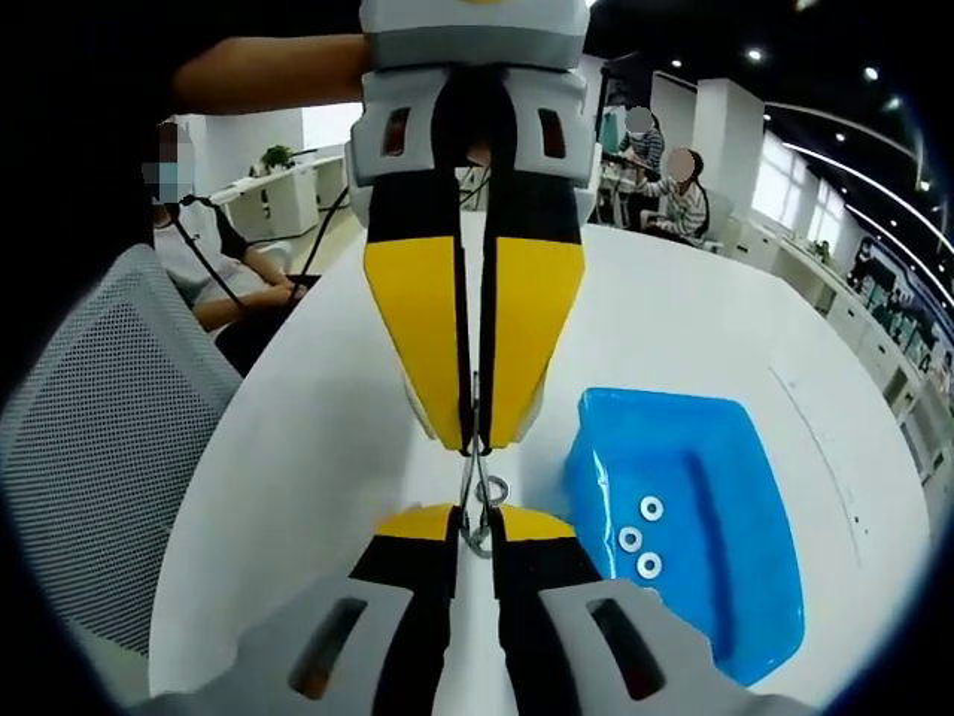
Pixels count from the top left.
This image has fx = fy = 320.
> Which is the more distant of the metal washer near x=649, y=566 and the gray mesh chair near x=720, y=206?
the gray mesh chair
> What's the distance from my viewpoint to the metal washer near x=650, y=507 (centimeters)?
15.5 cm
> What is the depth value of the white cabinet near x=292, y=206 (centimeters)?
252.4 cm
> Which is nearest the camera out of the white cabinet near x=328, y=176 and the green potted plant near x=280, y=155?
the green potted plant
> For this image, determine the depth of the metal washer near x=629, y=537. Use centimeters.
14.2 cm
